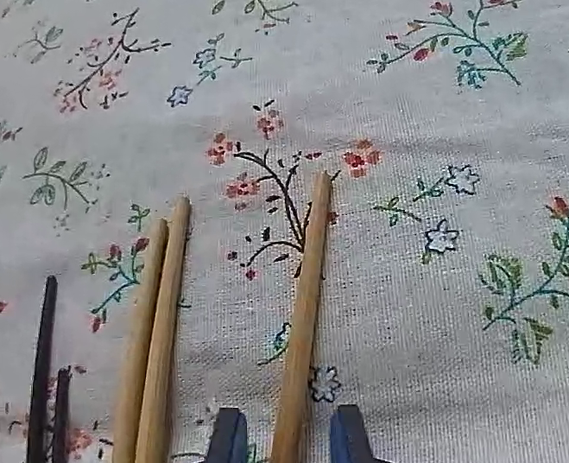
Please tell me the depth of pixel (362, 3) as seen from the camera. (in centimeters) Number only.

17.3

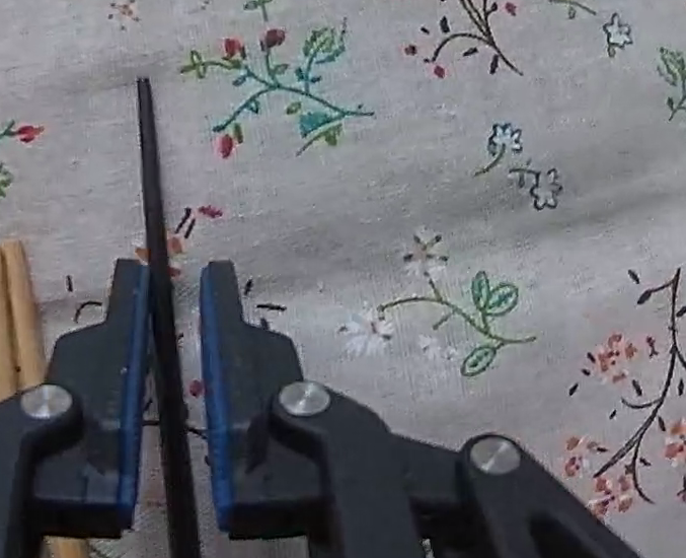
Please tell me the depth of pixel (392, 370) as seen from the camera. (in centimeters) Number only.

12.9

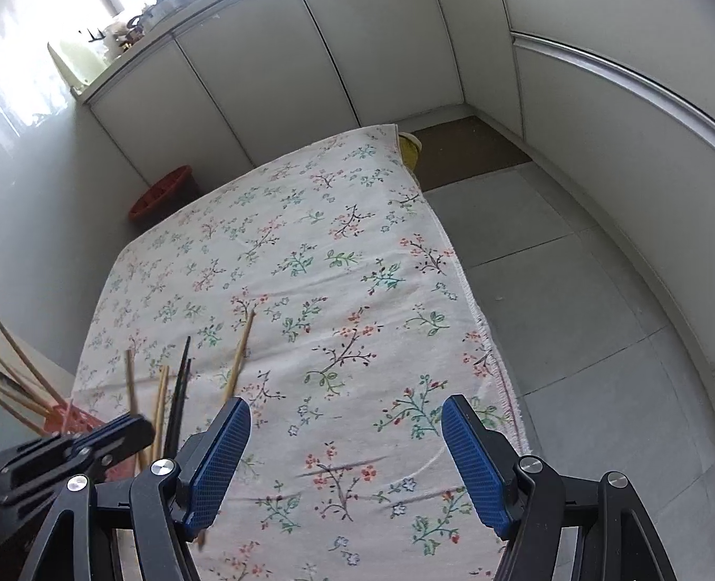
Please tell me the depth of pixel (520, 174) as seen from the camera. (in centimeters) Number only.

80.0

